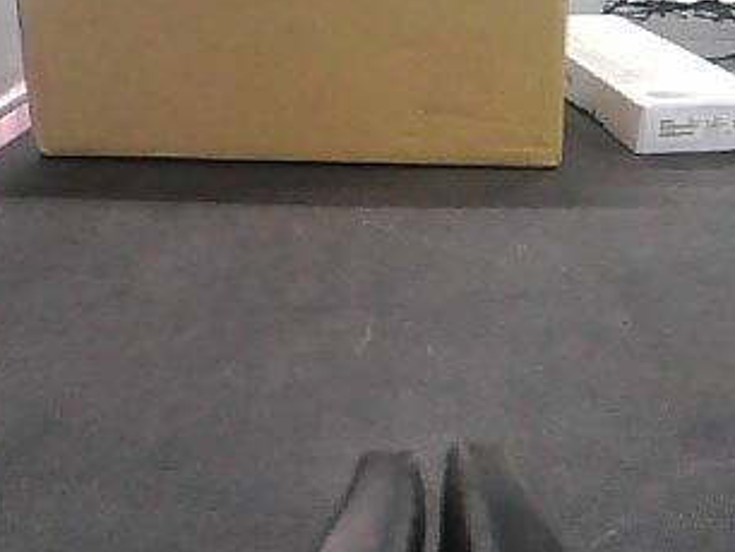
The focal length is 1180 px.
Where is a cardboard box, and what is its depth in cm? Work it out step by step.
Pixel: (330, 13)
Edges: (20, 7), (565, 18)
Span in pixels = sqrt((565 - 20)**2 + (18 - 7)**2) = 545 px
Actual span ~ 43.6 cm
Depth = focal length * actual span / span in pixels = 1180 * 43.6 / 545 = 94.4 cm
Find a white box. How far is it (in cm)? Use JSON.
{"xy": [666, 102], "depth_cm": 104.8}
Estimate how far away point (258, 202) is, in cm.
89.4
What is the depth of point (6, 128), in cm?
117.0
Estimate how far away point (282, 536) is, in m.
0.46
